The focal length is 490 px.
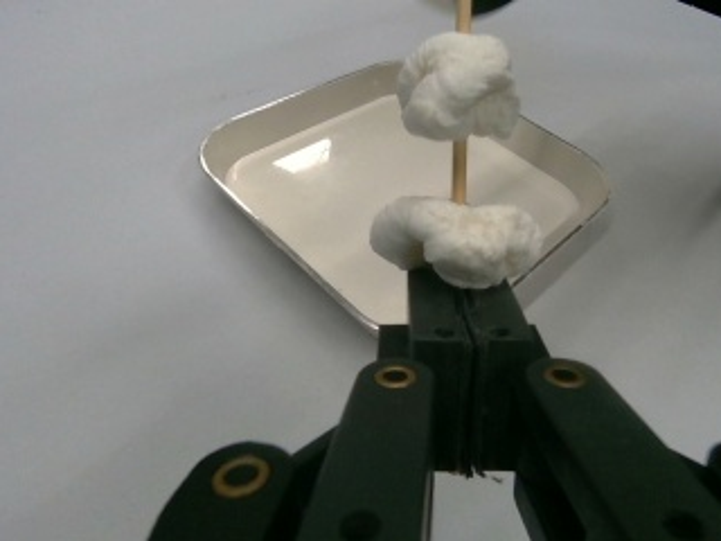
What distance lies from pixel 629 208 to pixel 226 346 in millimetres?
203

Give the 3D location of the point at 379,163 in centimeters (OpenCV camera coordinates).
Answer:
(1.0, -5.4, 24.7)

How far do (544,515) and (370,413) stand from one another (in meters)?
0.028

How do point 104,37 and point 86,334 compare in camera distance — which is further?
point 104,37

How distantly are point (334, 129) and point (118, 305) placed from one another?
138 mm

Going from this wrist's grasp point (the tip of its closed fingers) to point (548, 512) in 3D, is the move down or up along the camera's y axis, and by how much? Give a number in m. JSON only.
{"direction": "down", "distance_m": 0.025}

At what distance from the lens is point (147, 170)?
23.9 centimetres

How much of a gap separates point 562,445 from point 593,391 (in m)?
0.012

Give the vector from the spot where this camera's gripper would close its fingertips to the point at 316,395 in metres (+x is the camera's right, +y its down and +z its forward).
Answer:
(-0.034, 0.035, 0.056)

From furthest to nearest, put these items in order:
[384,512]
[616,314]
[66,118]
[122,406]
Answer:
[66,118]
[616,314]
[122,406]
[384,512]

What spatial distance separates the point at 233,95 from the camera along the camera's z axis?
0.283 m

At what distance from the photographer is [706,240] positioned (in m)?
0.226

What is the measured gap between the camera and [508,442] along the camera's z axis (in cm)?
7.7

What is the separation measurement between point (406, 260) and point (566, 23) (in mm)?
374

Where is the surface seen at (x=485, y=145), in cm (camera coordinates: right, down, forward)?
(6.8, -6.8, 26.2)

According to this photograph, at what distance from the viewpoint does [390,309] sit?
0.190 m

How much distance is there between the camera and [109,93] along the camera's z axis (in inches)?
10.93

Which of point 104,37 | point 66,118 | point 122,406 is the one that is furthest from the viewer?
point 104,37

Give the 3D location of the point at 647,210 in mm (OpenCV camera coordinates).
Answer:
(147, -31, 238)

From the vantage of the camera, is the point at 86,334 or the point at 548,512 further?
the point at 86,334

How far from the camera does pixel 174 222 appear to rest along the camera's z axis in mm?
217

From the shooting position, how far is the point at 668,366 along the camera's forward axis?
18.0 centimetres

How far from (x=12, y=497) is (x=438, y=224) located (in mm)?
144

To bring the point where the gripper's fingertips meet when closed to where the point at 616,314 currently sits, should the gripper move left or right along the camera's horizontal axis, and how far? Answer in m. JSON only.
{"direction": "right", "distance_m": 0.087}

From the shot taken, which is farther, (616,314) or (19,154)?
(19,154)

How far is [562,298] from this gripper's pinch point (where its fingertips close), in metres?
0.109

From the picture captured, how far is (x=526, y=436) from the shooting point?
2.82 inches
